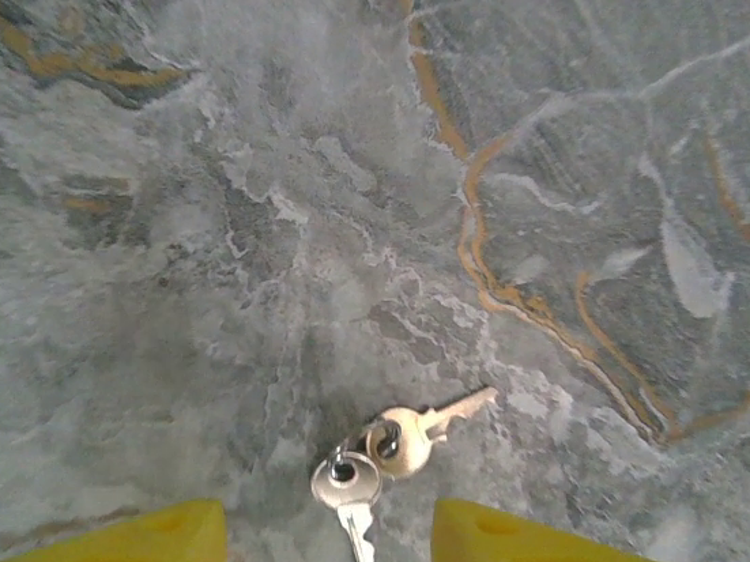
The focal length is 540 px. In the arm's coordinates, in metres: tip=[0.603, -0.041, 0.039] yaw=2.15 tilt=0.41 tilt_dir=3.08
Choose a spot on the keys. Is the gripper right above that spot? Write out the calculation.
Keys: at (376, 456)
Spot straight below the gripper: (310, 495)
Offset right in the image ≈ 0.013 m
Offset up in the image ≈ 0.007 m
Image right, in the arm's axes = (cos(yaw), sin(yaw)) = (cos(2.15), sin(2.15)) = (-0.547, 0.837)
Image up, in the arm's axes = (-sin(yaw), cos(yaw)) = (-0.837, -0.547)
Move = offset right × image right + offset up × image up = 0.013 × (-0.547, 0.837) + 0.007 × (-0.837, -0.547) = (-0.013, 0.007) m
Target = tip + move = (0.603, -0.041) + (-0.013, 0.007) = (0.590, -0.034) m
Distance to move = √((-0.013)² + 0.007²) = 0.015 m
Lined up (within 0.02 m)? 0.015 < 0.02, so yes
